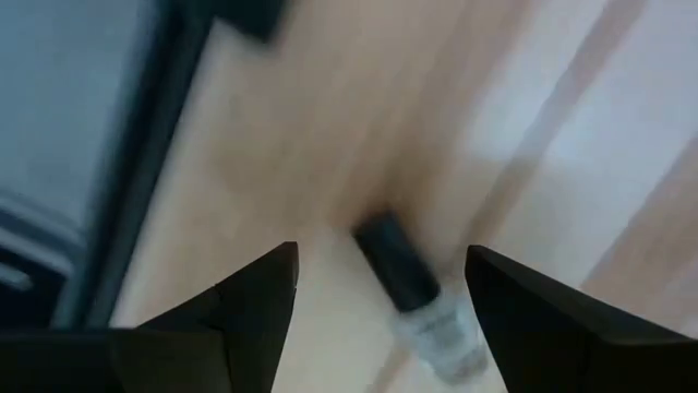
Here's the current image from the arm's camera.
How far off is the black cap at (414, 295) from whoever took this picture?
A. 5.1 in
B. 3.3 in
Answer: A. 5.1 in
How far does the camera sit from the spot at (359, 122)?
A. 1.2 in
B. 0.6 in
C. 4.9 in
D. 2.4 in
Answer: C. 4.9 in
How much greater is the camera distance to the spot at (418, 73) than to the spot at (491, 307)?
A. 1.2 in
B. 2.0 in
Answer: A. 1.2 in
Estimate the camera's range to the spot at (649, 76).
A. 4.5 in
B. 9.6 in
Answer: A. 4.5 in
What's the camera depth reading for the spot at (74, 241)?
A. 6.0 in
B. 12.4 in
C. 2.9 in
Answer: A. 6.0 in
Judge whether the spot at (65, 64) lies more than 12 in away from the camera.
A. No
B. Yes
Answer: A. No
